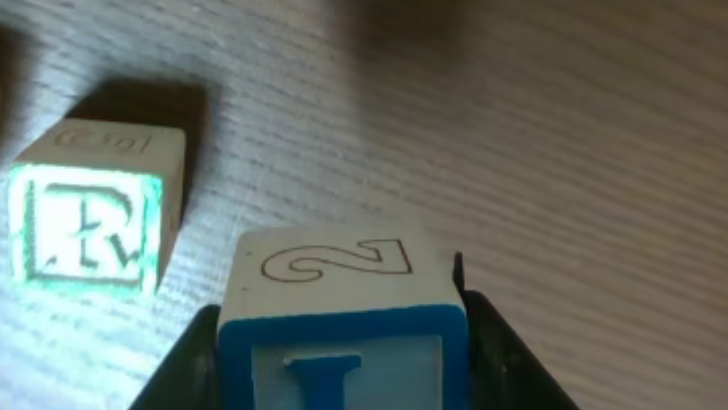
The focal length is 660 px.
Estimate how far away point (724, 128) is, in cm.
16.8
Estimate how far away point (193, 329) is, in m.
0.08
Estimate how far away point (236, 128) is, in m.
0.16
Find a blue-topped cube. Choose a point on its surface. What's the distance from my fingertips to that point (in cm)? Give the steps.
Where the fingertips would meet: at (326, 360), depth ≈ 9.5 cm
Blue-topped cube: at (341, 325), depth ≈ 7.4 cm
Ahead = object depth - fingertip depth = 7.4 - 9.5 = -2.1 cm
Right of the fingertips ≈ 0.2 cm
Down from the fingertips ≈ -1.1 cm
Total distance = √(ahead² + right² + down²) = √((-2.1)² + 0.2² + (-1.1)²) = 2.4 cm
